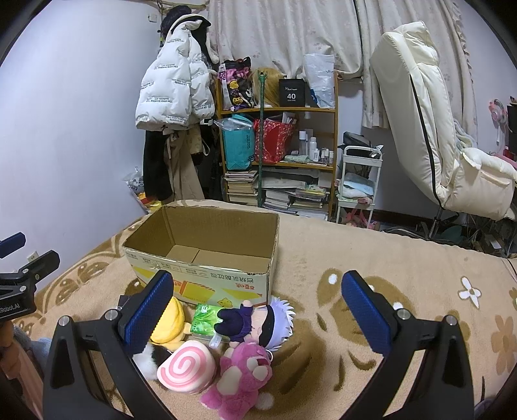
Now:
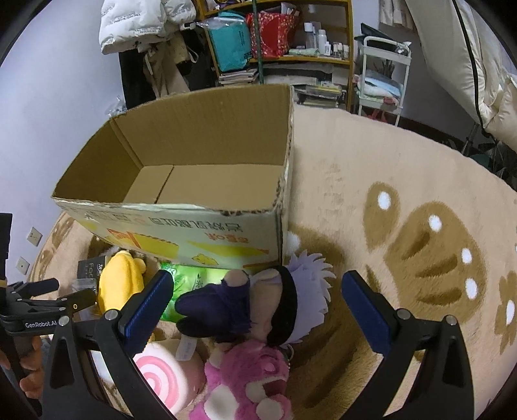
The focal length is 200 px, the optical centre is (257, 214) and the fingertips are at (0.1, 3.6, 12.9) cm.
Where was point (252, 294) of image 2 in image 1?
[253, 314]
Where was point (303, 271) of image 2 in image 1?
[277, 307]
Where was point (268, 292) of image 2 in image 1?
[260, 313]
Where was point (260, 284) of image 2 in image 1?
[257, 309]
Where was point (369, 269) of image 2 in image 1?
[318, 315]
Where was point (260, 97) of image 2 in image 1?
[261, 219]
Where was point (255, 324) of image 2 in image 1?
[253, 329]
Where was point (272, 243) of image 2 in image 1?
[264, 291]
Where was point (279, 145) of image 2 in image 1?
[268, 248]
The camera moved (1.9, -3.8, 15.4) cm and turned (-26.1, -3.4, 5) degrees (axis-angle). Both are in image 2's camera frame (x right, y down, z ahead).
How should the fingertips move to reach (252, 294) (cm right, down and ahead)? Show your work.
In image 1: (253, 314)
Lens distortion: too large to triangulate
Estimated depth ≈ 11.8 cm
Right of the camera ≈ -0.3 cm
Down from the camera ≈ 5.0 cm
Offset = (right, down, depth) - fingertips = (-0.3, 5.0, 11.8) - (0.1, 3.6, 12.9) = (-0.4, 1.4, -1.1) cm
If I closed now, would that point be between the fingertips? yes
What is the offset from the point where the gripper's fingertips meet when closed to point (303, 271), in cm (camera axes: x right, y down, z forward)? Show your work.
In image 1: (277, 307)
Lens distortion: too large to triangulate
Estimated depth ≈ 13.0 cm
Right of the camera ≈ 3.1 cm
Down from the camera ≈ 3.9 cm
Offset = (right, down, depth) - fingertips = (3.1, 3.9, 13.0) - (0.1, 3.6, 12.9) = (3.0, 0.3, 0.1) cm
If I closed now, would that point be between the fingertips? maybe
